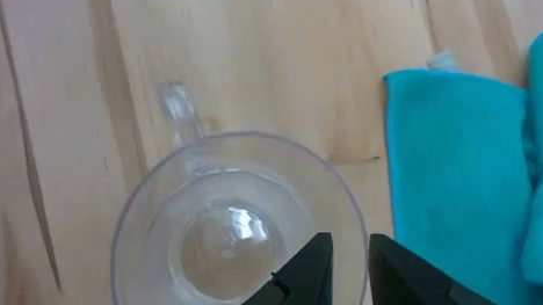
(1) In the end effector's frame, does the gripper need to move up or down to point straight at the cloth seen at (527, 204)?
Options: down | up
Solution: down
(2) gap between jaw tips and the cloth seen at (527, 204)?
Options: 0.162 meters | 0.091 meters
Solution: 0.162 meters
